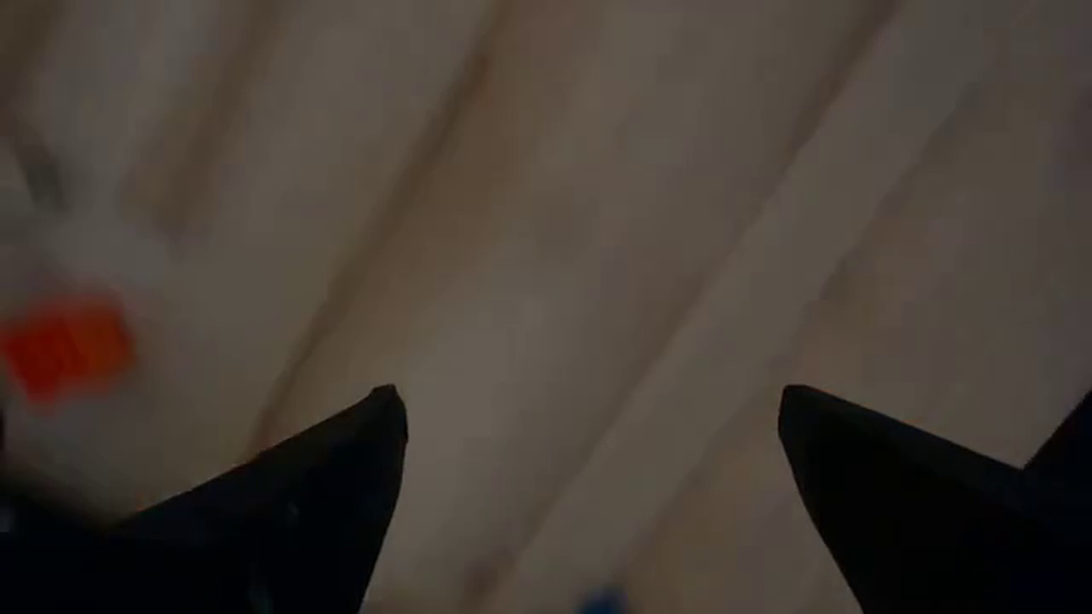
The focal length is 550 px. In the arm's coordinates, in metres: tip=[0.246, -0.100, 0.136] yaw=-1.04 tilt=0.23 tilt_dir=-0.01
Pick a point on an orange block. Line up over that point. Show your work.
Orange block: at (63, 348)
Where the gripper would land: (536, 310)
Gap right in the image ≈ -0.191 m
Gap up in the image ≈ -0.011 m
Image right, in the arm's axes = (cos(yaw), sin(yaw)) = (cos(-1.04), sin(-1.04)) = (0.506, -0.862)
Image up, in the arm's axes = (-sin(yaw), cos(yaw)) = (0.862, 0.506)
Move = gap right · image right + gap up · image up = -0.191 · (0.506, -0.862) + (-0.011) · (0.862, 0.506) = (-0.106, 0.159) m
New position = tip + move = (0.246, -0.100) + (-0.106, 0.159) = (0.140, 0.059) m
Length of the move = √((-0.106)² + 0.159²) = 0.191 m
Lined up already (within 0.02 m)? 0.191 ≥ 0.02, so no
